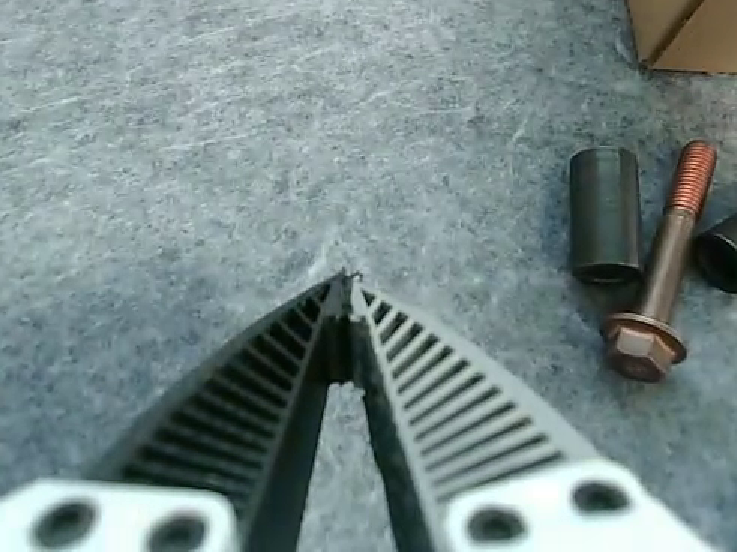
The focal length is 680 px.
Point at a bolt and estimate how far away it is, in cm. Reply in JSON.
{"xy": [659, 267], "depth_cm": 17.3}
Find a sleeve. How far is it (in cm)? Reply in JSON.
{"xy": [605, 212], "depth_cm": 17.3}
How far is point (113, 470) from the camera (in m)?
0.08
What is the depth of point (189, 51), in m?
0.20
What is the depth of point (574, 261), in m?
0.17
